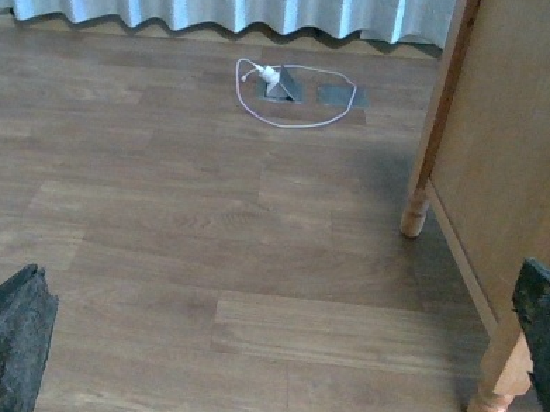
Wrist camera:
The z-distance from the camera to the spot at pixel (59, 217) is 98 cm.
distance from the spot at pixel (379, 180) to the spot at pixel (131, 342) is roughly 62 cm
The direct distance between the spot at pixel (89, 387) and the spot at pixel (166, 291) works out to 20 cm.
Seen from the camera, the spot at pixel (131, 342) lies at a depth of 77 cm.
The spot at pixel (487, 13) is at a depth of 72 cm.
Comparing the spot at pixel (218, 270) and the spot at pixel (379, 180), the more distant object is the spot at pixel (379, 180).
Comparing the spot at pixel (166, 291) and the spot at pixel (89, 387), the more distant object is the spot at pixel (166, 291).
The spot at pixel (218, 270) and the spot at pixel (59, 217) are 32 cm apart.
